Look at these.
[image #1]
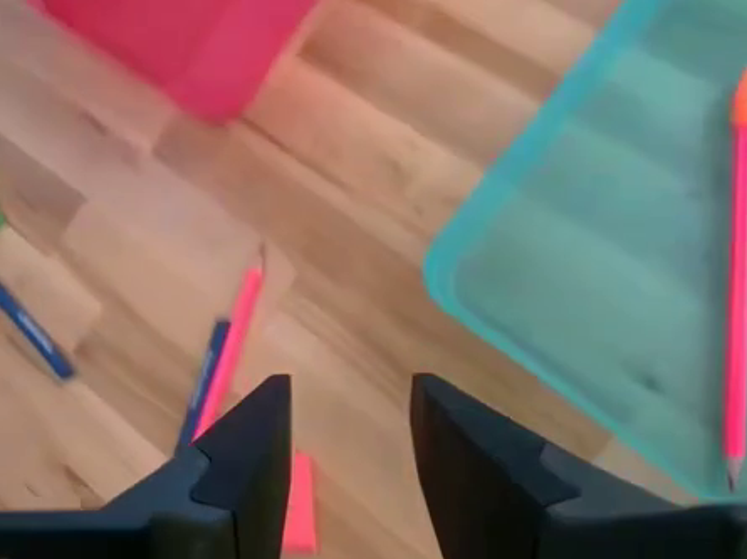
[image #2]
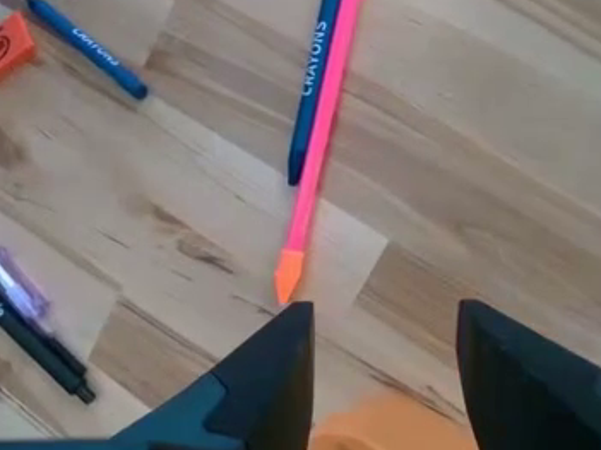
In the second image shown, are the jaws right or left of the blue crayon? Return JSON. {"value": "right"}
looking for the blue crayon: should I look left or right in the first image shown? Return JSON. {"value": "left"}
